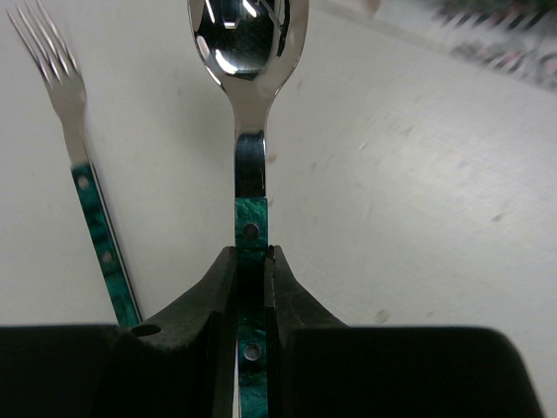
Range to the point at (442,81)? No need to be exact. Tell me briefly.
Looks like 0.22 metres.
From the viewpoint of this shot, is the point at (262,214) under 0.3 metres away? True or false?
True.
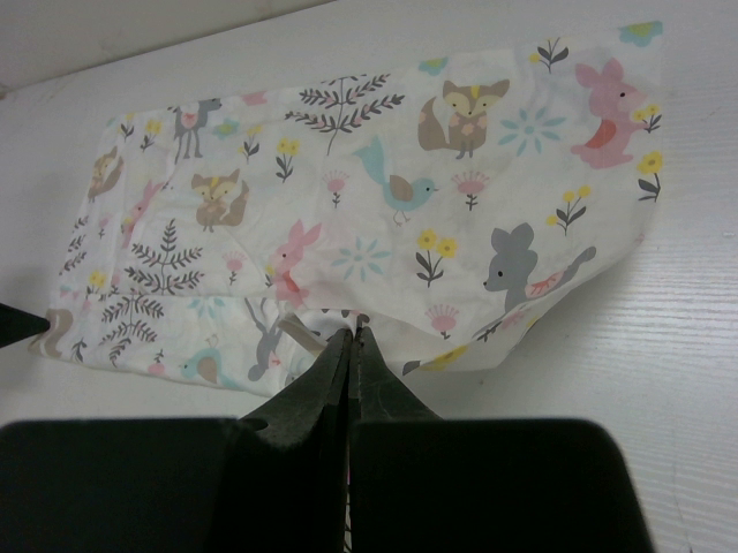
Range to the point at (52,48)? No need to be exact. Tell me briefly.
Looks like 0.56 metres.
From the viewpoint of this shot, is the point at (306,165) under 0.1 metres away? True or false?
False.
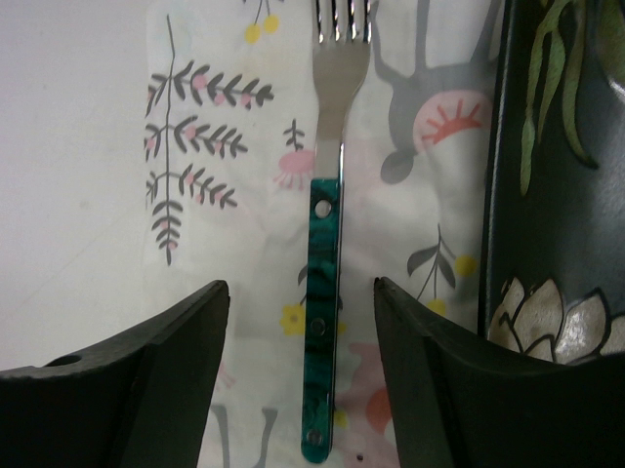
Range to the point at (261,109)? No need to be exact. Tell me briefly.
Looks like 0.17 metres.
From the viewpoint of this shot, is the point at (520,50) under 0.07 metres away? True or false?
False.
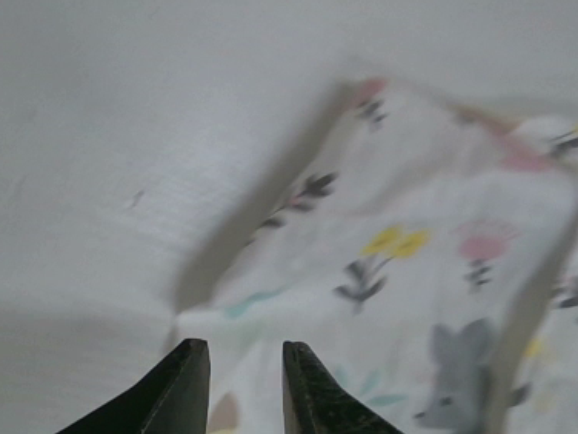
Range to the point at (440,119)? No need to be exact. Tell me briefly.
Looks like 0.23 metres.
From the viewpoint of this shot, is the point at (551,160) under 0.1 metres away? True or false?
False.
